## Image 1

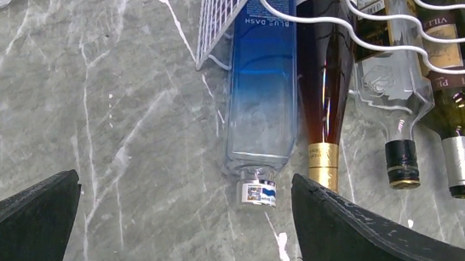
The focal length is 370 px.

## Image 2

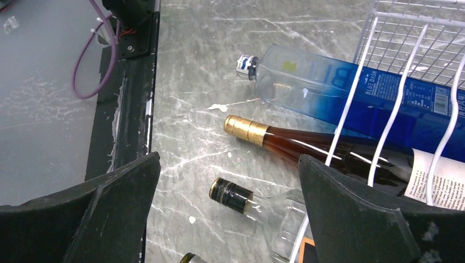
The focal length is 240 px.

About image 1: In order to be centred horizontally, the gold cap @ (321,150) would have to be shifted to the left.
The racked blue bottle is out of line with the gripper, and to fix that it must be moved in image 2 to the left.
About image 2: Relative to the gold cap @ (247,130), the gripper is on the left.
